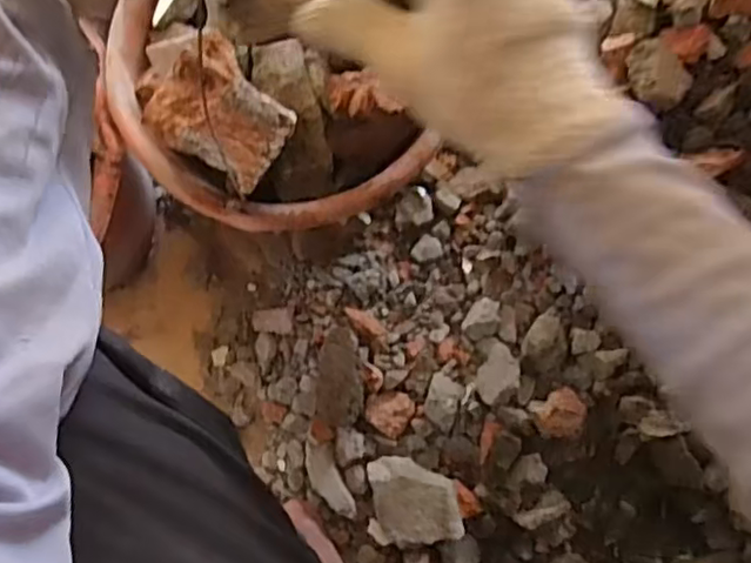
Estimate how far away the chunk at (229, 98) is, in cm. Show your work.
Opposite edges: (146, 50), (284, 148)
Physical size ~ 11.1 cm
Apparent size = sqrt((284 - 146)**2 + (148 - 50)**2) = 169 px
Focal length ~ 730 px
Depth = focal length * physical size / apparent size = 730 * 11.1 / 169 = 47.9 cm
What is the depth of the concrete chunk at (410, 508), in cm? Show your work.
Opposite edges: (372, 504), (459, 505)
Physical size ~ 7.3 cm
Apparent size = sqrt((459 - 372)**2 + (505 - 504)**2) = 87 px
Depth = focal length * physical size / apparent size = 730 * 7.3 / 87 = 61.3 cm
